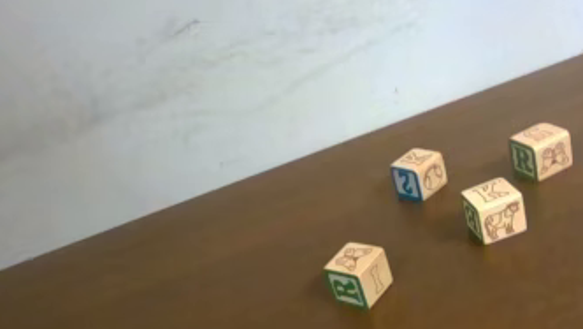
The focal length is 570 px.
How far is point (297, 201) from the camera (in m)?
0.545
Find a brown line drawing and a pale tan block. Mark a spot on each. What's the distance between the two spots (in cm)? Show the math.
Brown line drawing: pixel (501, 220), depth ≈ 38.1 cm
Pale tan block: pixel (357, 271), depth ≈ 36.6 cm
Difference in the image plane ≈ 10.4 cm
Depth difference = 38.1 - 36.6 = 1.5 cm
Total distance = √(difference in the image plane² + depth difference²) = √(10.4² + 1.5²) = 10.5 cm
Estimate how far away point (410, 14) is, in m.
0.556
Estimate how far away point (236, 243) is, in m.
0.518
